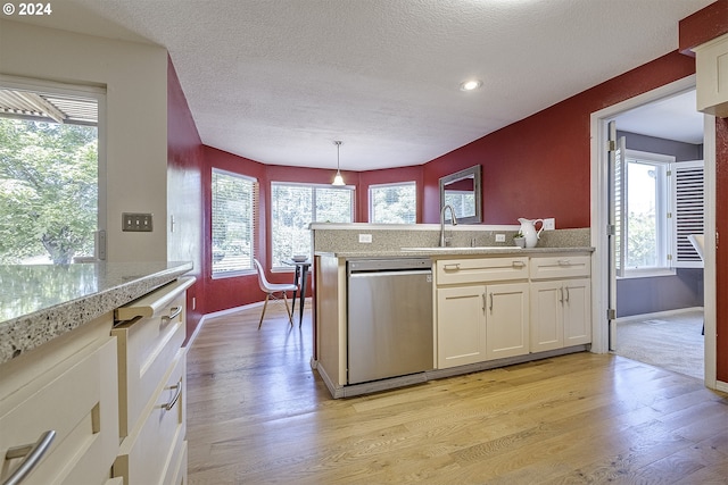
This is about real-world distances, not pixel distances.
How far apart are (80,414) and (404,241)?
2.40 meters

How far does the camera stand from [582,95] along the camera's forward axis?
2.90 m

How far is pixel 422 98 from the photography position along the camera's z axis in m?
3.07

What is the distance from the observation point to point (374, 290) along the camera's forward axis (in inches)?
80.1

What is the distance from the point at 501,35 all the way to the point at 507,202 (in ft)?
6.64

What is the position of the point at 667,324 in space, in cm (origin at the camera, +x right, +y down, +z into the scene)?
(341, 92, 366)

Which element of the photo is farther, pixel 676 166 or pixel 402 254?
pixel 676 166

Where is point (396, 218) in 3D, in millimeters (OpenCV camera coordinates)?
(601, -443, 6039)

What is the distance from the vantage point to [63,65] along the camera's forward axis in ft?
6.68

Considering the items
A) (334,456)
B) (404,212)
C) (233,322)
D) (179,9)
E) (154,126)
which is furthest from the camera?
(404,212)

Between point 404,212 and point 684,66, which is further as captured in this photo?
point 404,212

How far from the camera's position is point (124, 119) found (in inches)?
84.7

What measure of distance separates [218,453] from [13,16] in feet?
8.82

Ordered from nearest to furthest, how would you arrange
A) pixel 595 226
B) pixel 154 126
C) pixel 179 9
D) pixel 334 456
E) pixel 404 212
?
pixel 334 456
pixel 179 9
pixel 154 126
pixel 595 226
pixel 404 212

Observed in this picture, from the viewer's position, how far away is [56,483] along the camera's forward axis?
363mm

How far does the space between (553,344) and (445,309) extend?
3.57ft

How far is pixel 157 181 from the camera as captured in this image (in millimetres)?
2215

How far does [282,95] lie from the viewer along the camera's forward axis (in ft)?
9.81

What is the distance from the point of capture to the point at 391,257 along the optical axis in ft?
6.84

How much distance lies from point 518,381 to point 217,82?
3.24 meters

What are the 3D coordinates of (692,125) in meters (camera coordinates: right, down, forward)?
(3.79, -1.35, 3.76)

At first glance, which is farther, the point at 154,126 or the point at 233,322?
the point at 233,322

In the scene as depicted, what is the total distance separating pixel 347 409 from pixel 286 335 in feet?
5.50
